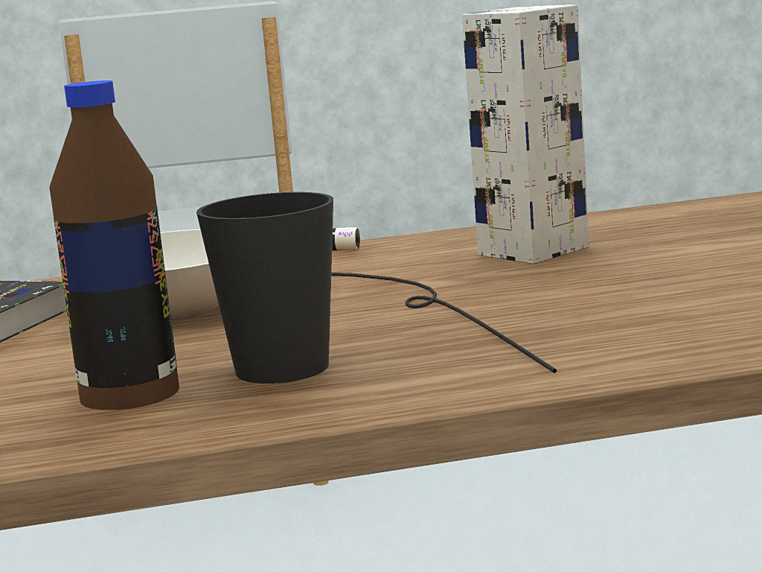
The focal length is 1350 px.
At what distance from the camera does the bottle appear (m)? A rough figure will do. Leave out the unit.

0.84

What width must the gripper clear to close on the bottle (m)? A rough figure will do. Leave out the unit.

0.06

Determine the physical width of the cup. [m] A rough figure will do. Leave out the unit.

0.08

